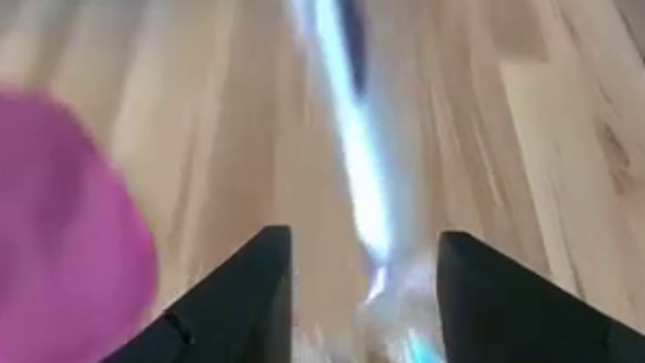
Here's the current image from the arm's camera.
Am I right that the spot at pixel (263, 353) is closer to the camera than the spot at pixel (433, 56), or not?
Yes.
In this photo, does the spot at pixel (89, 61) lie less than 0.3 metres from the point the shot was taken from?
No.
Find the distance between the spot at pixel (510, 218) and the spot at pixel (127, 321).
Approximately 0.19 metres.
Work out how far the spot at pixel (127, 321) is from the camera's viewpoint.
Approximately 0.31 metres.
